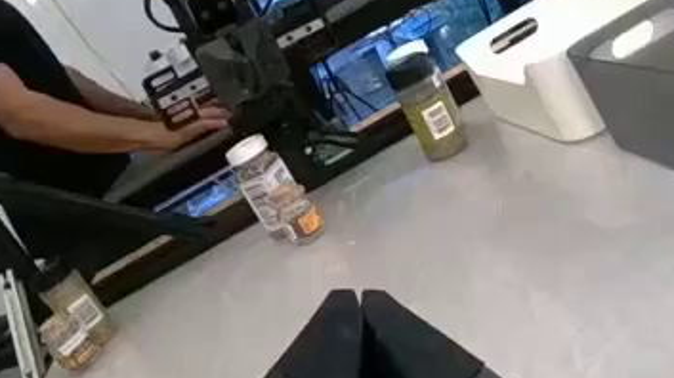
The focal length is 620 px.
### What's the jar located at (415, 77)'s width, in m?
roughly 0.051 m

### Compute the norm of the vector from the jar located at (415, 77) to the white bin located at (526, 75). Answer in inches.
Somewhere around 6.0 in.

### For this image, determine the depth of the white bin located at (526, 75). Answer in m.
Approximately 0.510 m.

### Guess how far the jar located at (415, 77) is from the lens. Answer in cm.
Somewhere near 64.4 cm.

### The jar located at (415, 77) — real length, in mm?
About 125 mm.

